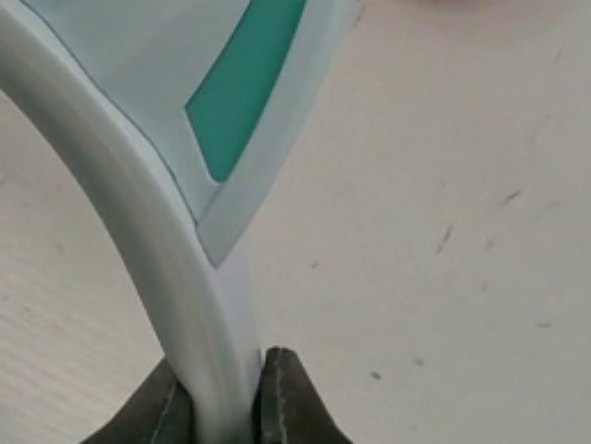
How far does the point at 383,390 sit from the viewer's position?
1.202 feet

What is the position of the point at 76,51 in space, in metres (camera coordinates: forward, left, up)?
(0.107, 0.026, 0.020)

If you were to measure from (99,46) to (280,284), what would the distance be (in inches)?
9.97

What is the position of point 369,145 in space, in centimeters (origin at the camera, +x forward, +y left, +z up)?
(38.6, -3.1, 3.2)

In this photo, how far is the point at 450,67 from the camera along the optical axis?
41.2 centimetres

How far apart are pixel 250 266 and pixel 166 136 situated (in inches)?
9.57

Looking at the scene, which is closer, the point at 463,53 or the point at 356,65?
the point at 356,65

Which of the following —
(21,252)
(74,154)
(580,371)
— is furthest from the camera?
(580,371)

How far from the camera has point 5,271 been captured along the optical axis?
1.020 ft

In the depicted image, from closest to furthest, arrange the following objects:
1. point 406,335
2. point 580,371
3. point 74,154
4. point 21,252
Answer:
1. point 74,154
2. point 21,252
3. point 406,335
4. point 580,371

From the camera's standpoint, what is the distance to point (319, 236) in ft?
1.205

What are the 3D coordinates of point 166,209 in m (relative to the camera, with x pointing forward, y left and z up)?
(0.111, 0.016, 0.001)

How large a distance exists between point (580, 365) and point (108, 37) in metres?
0.354

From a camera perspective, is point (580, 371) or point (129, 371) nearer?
point (129, 371)

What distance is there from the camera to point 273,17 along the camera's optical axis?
4.18 inches

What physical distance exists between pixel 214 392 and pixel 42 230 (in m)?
0.216

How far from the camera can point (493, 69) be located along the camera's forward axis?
1.389 ft

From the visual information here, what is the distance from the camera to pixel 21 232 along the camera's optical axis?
0.316 m

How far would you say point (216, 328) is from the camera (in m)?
0.117

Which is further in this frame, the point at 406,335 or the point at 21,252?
the point at 406,335

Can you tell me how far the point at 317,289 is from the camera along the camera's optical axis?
362 millimetres

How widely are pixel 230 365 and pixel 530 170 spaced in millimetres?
327

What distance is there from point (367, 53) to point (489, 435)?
0.569ft
